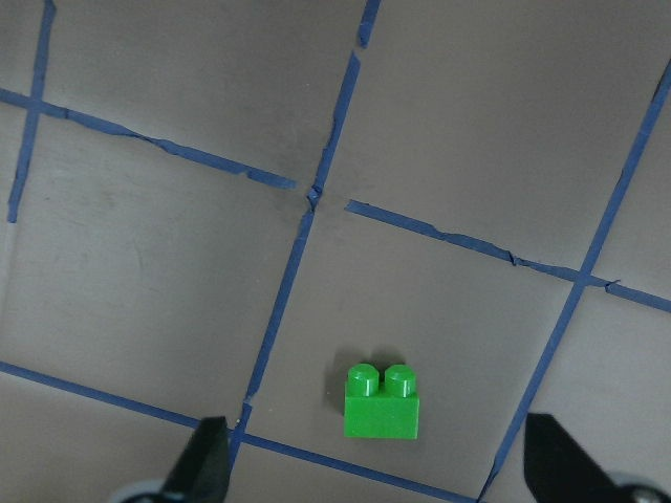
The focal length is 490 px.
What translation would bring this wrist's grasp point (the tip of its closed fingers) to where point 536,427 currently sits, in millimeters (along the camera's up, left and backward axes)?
(8, -44, 24)

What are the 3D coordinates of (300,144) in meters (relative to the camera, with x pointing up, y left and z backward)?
(0.087, 0.030, -0.396)

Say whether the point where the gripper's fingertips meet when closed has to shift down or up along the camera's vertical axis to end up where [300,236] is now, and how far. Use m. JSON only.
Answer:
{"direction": "up", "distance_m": 0.071}

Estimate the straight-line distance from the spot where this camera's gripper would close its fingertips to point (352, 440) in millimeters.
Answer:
319

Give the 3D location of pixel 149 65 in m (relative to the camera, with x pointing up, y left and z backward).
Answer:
(0.147, 0.149, -0.385)

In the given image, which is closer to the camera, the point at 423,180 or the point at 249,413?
the point at 423,180

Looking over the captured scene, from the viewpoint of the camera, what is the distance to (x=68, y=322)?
0.436m

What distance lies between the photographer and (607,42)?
0.373 m

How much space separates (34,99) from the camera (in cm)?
39.3

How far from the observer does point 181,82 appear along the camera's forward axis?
387 mm

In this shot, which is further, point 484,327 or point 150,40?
point 484,327

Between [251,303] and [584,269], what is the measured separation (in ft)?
0.943

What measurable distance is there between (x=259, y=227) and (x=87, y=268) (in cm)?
15.6

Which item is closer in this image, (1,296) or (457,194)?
(457,194)

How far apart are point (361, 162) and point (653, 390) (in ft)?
1.093

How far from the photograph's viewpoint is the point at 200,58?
0.383 m

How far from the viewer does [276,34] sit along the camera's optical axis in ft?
1.239

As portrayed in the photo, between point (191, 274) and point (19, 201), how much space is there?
0.514 feet

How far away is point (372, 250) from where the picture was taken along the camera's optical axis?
0.415m

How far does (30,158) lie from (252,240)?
195mm

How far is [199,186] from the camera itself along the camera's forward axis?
1.331 feet

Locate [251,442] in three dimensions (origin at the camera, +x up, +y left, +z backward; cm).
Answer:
(-18.0, 8.1, -45.9)

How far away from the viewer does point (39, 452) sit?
1.534 feet

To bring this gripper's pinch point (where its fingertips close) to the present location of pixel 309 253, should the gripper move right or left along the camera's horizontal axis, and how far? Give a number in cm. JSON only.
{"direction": "left", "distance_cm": 3.6}

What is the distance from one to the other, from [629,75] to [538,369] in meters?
0.253
